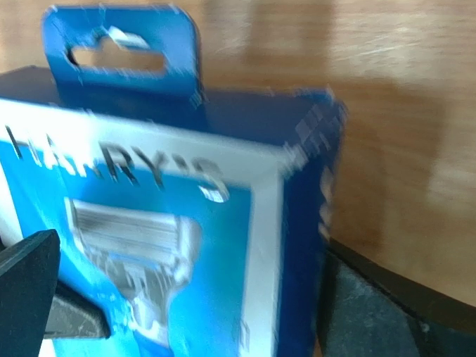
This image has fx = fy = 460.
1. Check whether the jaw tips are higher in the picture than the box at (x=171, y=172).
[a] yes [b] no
[b] no
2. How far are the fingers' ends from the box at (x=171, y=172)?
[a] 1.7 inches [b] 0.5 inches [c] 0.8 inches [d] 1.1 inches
[a] 1.7 inches
